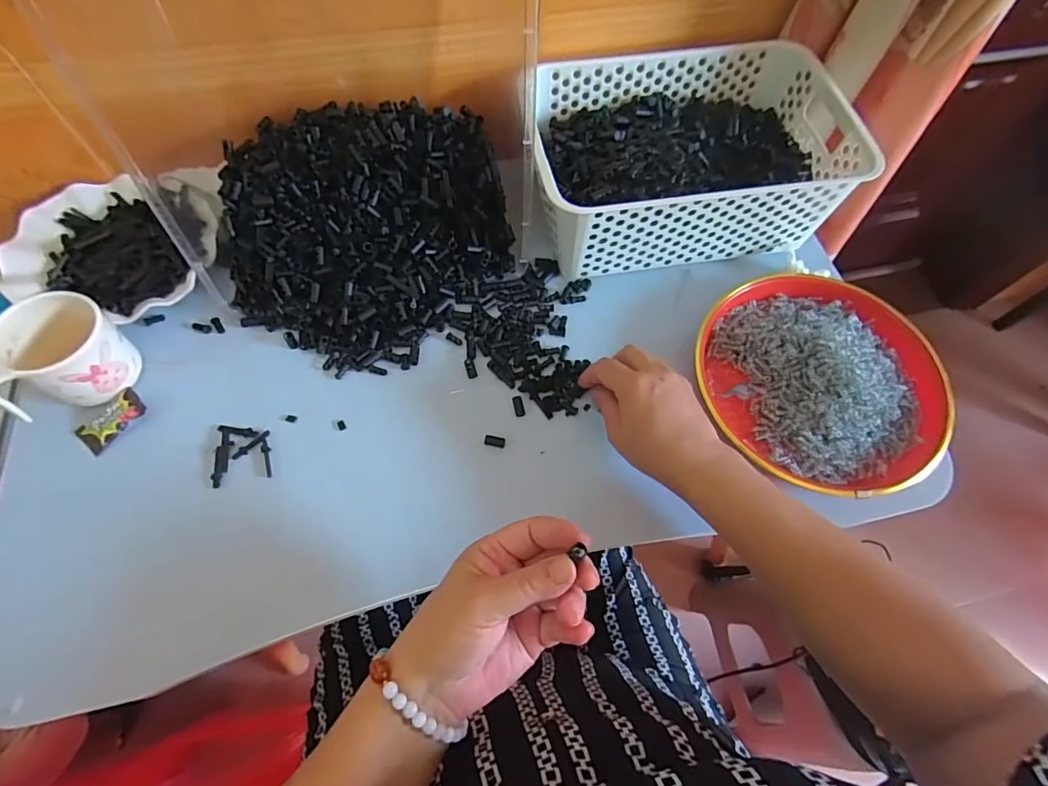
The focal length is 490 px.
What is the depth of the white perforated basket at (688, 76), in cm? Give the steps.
Edge pixels: (536, 174), (873, 137)
Real size ≈ 35.7 cm
Size in the image = sqrt((873 - 536)^2 + (174 - 137)^2) = 339 px
Depth = focal length * real size / size in the image = 490 * 35.7 / 339 = 51.6 cm
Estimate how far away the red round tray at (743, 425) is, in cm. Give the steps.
Edge pixels: (697, 385), (951, 385)
Real size ≈ 23.2 cm
Size in the image = 951 - 697 = 254 px
Depth = focal length * real size / size in the image = 490 * 23.2 / 254 = 44.8 cm
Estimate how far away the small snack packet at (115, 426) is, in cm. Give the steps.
Edge pixels: (84, 444), (138, 395)
Real size ≈ 6.1 cm
Size in the image = sqrt((138 - 84)^2 + (444 - 395)^2) = 73 px
Depth = focal length * real size / size in the image = 490 * 6.1 / 73 = 40.9 cm
